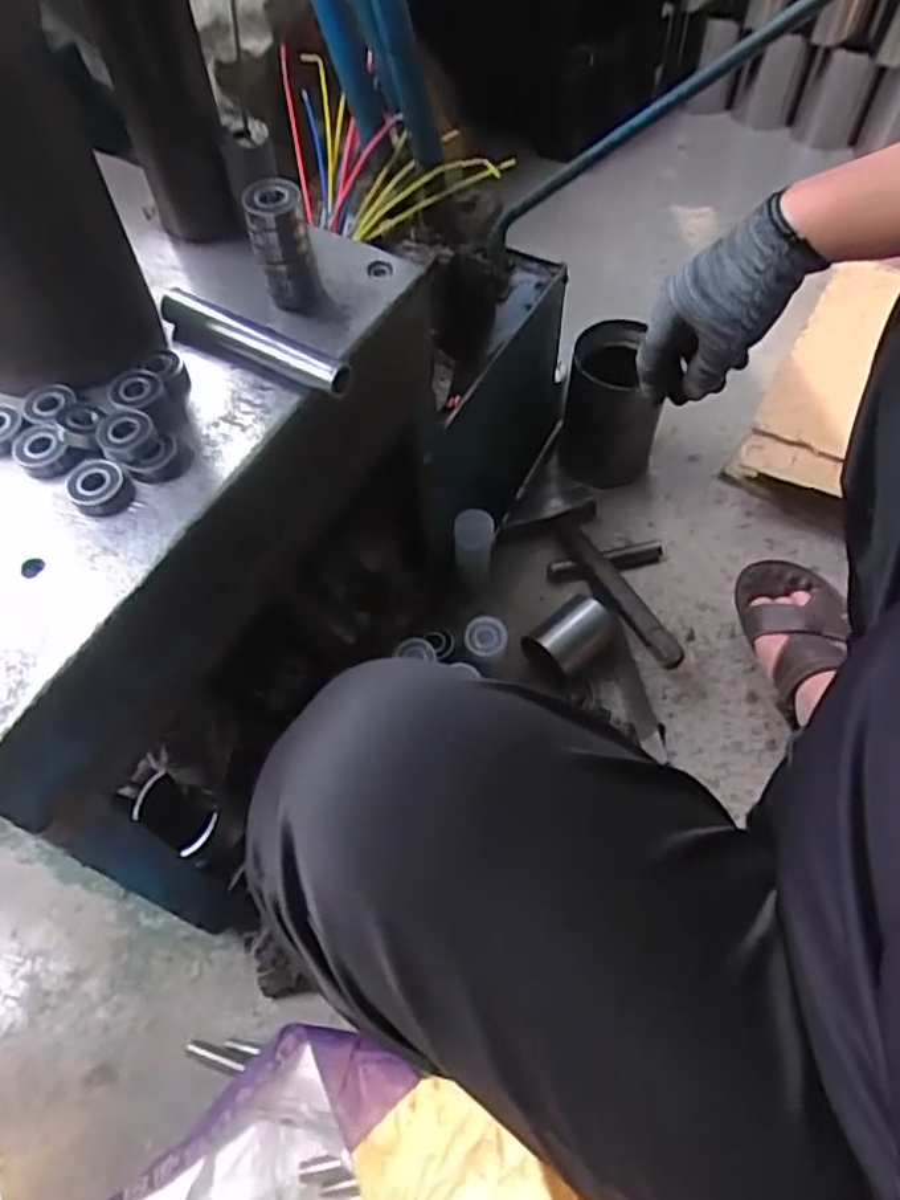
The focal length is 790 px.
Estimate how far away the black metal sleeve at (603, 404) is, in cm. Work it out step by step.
Edge pixels: (628, 320), (599, 489)
Physical size ≈ 21.5 cm
Apparent size = √((628 - 599)² + (489 - 320)²) = 171 px
Distance from the camera = focal length · physical size / apparent size = 790 · 21.5 / 171 = 99.3 cm
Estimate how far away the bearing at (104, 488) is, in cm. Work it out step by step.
Edge pixels: (66, 489), (134, 489)
Physical size ≈ 4.1 cm
Apparent size = 134 - 66 = 68 px
Distance from the camera = focal length · physical size / apparent size = 790 · 4.1 / 68 = 47.6 cm
